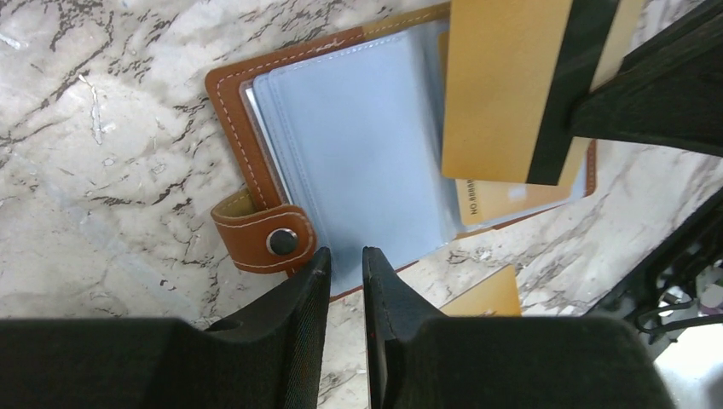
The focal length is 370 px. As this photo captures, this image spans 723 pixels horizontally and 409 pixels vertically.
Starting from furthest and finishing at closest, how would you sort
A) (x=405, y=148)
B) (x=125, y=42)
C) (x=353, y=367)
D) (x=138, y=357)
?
(x=353, y=367) → (x=405, y=148) → (x=125, y=42) → (x=138, y=357)

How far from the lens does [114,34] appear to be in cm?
10.7

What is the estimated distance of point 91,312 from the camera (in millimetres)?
129

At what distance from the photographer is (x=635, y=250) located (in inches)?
10.45

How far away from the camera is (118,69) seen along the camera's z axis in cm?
11.0

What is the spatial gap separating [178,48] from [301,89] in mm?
40

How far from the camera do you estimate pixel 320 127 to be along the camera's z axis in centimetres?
12.9

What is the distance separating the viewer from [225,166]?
0.13m

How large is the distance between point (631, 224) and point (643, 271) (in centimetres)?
5.5

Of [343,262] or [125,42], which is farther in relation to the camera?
[343,262]

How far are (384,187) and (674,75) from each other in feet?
0.32

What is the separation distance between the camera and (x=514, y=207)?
17.3cm

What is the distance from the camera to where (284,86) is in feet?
0.39

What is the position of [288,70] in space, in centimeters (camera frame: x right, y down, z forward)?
(-2.5, -4.5, 11.8)

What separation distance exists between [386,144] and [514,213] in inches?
2.99

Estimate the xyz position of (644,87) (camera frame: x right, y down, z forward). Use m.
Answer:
(0.086, -0.037, 0.112)

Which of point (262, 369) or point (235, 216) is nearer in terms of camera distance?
point (262, 369)

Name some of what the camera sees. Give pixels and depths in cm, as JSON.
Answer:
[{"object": "small brown leather card holder", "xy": [247, 127], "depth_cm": 12.2}]
